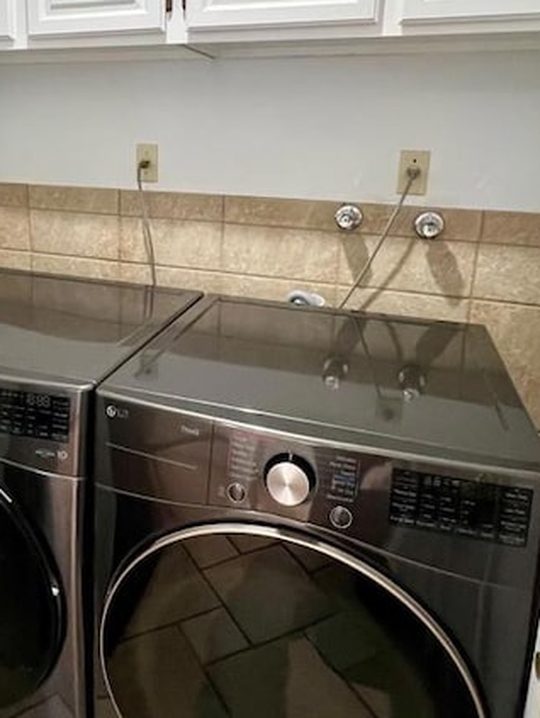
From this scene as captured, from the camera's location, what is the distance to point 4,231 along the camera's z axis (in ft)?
5.86

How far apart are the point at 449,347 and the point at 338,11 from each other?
2.44 ft

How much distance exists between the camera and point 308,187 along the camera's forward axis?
1.55m

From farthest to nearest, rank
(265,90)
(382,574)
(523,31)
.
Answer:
(265,90), (523,31), (382,574)

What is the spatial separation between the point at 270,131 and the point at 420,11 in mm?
511

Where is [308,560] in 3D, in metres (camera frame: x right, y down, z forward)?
(0.04, 0.28, 0.95)

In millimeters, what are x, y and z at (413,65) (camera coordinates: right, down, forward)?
(334, -707, 1406)

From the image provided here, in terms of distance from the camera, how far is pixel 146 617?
3.52 feet

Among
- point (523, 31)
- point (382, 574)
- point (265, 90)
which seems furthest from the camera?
point (265, 90)

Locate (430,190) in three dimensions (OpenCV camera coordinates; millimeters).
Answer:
(376, -421, 1488)

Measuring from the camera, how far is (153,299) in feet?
5.17

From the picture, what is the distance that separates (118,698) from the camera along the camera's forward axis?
1.16m

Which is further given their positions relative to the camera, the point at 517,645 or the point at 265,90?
the point at 265,90

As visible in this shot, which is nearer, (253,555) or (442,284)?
(253,555)

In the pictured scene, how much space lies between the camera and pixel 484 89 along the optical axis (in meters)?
1.40

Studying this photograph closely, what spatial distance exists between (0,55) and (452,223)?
1.28 m

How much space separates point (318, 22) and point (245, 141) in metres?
0.45

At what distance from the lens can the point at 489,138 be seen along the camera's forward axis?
1429 mm

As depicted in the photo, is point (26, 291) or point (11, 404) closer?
point (11, 404)

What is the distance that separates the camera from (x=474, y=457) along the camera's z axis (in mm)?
921

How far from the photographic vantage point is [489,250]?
58.9 inches

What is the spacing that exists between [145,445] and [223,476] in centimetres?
14

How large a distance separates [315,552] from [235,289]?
879 millimetres
